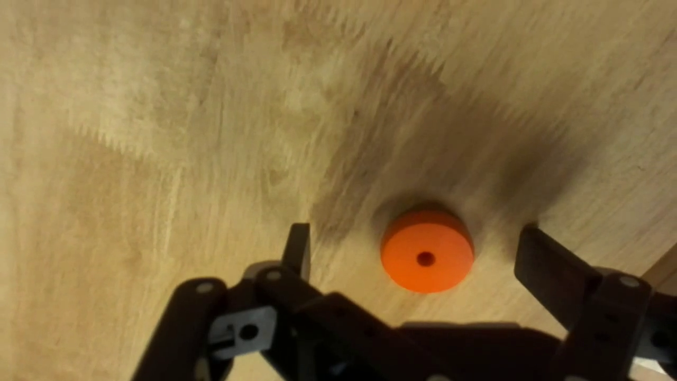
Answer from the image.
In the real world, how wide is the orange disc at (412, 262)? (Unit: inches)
1.4
